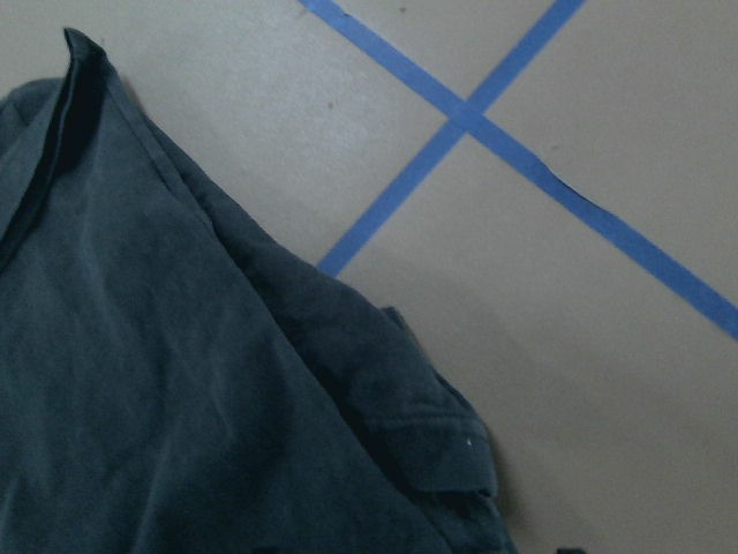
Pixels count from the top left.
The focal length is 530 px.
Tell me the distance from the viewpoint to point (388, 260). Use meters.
Approx. 0.226 meters
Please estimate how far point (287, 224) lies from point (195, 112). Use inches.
Approx. 3.0 inches
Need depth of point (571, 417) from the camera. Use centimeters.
Approx. 20.1 centimeters
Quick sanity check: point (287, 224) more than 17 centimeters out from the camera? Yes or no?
Yes
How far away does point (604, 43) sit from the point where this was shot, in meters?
Approx. 0.222 meters
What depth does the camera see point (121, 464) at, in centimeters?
Approx. 22.1 centimeters
